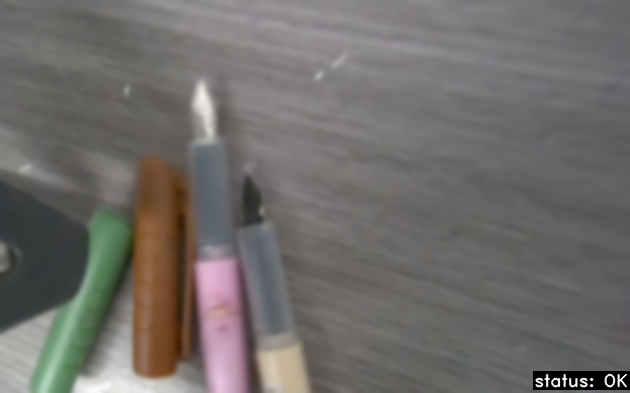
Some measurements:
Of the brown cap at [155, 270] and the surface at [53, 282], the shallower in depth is the surface at [53, 282].
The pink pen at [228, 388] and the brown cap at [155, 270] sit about 3.7 centimetres from each other.
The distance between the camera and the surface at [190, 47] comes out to 12.3 centimetres.
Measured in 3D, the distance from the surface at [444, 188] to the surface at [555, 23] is 4.0 centimetres.
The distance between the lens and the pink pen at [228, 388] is 10.9 centimetres.
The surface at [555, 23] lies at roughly 12.1 centimetres from the camera.
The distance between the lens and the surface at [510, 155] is 11.9 centimetres.
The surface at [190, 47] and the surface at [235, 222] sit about 4.9 centimetres from each other.
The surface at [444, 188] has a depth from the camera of 11.9 centimetres.
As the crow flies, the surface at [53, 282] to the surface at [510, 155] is 10.9 centimetres.
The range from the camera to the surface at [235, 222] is 12.0 centimetres.
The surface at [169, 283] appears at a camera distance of 11.1 centimetres.
